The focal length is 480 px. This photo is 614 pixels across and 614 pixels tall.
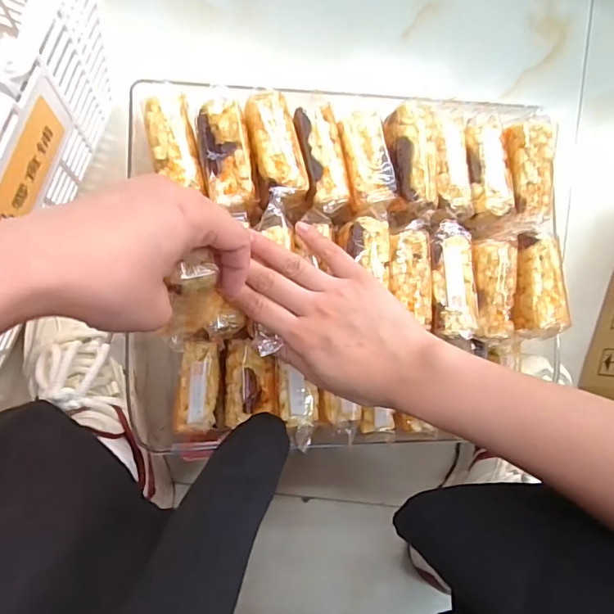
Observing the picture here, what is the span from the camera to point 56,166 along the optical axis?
1.247 feet

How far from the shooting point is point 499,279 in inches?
14.74

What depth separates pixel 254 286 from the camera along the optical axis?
0.326 m

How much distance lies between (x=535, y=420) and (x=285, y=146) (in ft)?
0.804

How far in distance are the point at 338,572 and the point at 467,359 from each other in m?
0.323

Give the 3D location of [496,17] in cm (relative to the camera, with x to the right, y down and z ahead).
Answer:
(22.1, -33.8, 56.0)

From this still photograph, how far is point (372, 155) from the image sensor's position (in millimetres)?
364

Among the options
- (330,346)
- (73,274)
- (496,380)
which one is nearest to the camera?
(73,274)

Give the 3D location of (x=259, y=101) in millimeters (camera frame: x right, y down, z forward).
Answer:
(-35, -151, 353)

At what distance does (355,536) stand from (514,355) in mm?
251

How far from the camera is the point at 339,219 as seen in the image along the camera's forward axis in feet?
1.246

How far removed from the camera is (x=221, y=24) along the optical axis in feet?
1.717

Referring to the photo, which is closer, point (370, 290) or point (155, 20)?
point (370, 290)

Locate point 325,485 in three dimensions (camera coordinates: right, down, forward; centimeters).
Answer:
(1.9, 18.4, 49.6)

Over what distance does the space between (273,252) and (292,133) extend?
94 millimetres

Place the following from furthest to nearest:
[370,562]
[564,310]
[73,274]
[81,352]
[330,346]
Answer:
[370,562] → [81,352] → [564,310] → [330,346] → [73,274]

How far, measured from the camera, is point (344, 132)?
0.372m

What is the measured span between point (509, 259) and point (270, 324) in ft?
0.637

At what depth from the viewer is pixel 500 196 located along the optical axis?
1.233 feet

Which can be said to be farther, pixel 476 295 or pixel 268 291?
pixel 476 295

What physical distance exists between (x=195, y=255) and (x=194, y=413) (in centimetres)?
15.5

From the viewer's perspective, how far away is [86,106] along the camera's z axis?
1.316ft

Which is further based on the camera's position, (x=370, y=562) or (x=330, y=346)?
(x=370, y=562)
